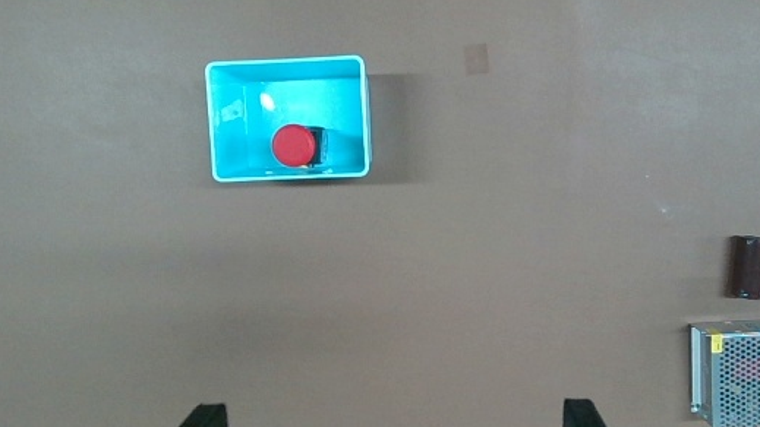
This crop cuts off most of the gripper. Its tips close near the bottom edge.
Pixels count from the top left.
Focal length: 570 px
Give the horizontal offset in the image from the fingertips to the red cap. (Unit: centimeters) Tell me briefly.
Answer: 11.5 centimeters to the left, roughly.
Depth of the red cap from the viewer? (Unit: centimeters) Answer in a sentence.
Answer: That's 50.7 centimeters.
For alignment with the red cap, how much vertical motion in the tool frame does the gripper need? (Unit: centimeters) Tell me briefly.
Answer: Just 8.4 centimeters up.
